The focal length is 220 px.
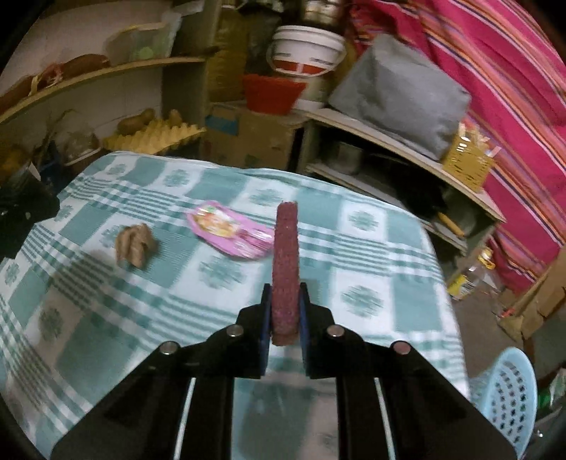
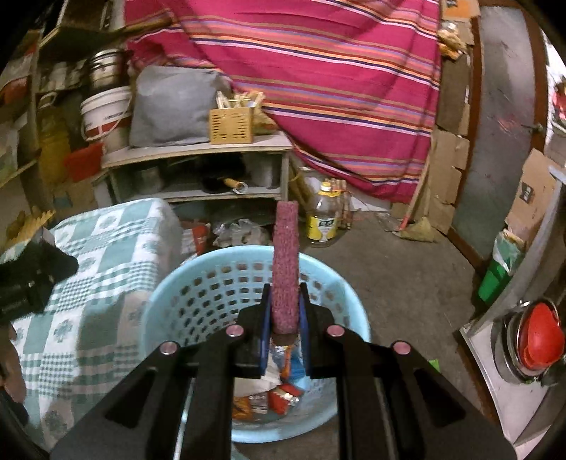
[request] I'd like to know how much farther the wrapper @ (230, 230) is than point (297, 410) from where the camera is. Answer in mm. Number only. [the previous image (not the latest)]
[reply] 120
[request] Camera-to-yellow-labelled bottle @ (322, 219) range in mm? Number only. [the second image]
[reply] 1043
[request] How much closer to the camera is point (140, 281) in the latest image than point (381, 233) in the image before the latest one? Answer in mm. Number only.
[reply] 64
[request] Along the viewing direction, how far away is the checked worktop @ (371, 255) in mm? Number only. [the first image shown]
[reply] 282
